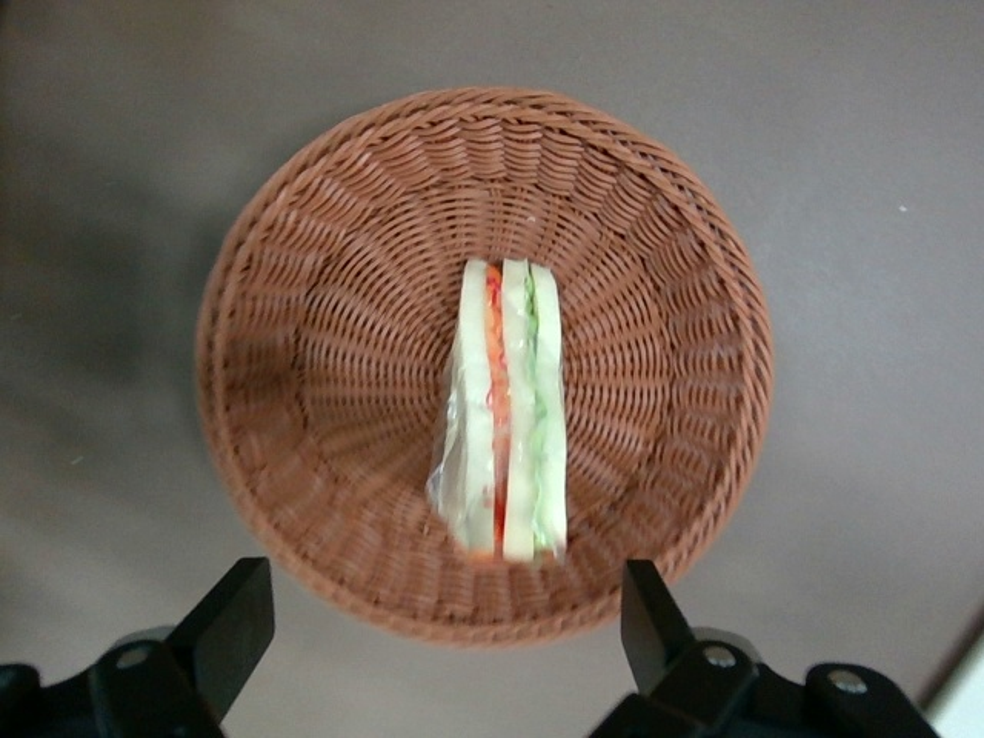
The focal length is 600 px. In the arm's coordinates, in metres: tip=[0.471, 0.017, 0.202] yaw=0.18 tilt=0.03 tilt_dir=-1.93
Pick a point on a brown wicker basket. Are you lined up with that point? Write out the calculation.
Brown wicker basket: at (326, 329)
Spot straight below the gripper: (469, 456)
Gap right in the picture ≈ -0.085 m
Gap up in the picture ≈ 0.045 m
Picture right, in the arm's axes = (cos(yaw), sin(yaw)) = (cos(0.18), sin(0.18)) = (0.984, 0.179)
Picture up, in the arm's axes = (-sin(yaw), cos(yaw)) = (-0.179, 0.984)
Move = gap right × picture right + gap up × picture up = -0.085 × (0.984, 0.179) + 0.045 × (-0.179, 0.984) = (-0.092, 0.029) m
Target = tip + move = (0.471, 0.017) + (-0.092, 0.029) = (0.379, 0.046) m
Distance to move = √((-0.092)² + 0.029²) = 0.096 m
Lined up (within 0.02 m)? 0.096 ≥ 0.02, so no
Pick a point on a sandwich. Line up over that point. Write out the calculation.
Sandwich: at (497, 485)
Spot straight below the gripper: (469, 456)
Gap right in the picture ≈ 0.012 m
Gap up in the picture ≈ -0.011 m
Picture right, in the arm's axes = (cos(yaw), sin(yaw)) = (cos(0.18), sin(0.18)) = (0.984, 0.179)
Picture up, in the arm's axes = (-sin(yaw), cos(yaw)) = (-0.179, 0.984)
Move = gap right × picture right + gap up × picture up = 0.012 × (0.984, 0.179) + (-0.011) × (-0.179, 0.984) = (0.014, -0.009) m
Target = tip + move = (0.471, 0.017) + (0.014, -0.009) = (0.485, 0.008) m
Distance to move = √(0.014² + (-0.009)²) = 0.017 m
Already lined up (within 0.02 m)? 0.017 < 0.02, so yes
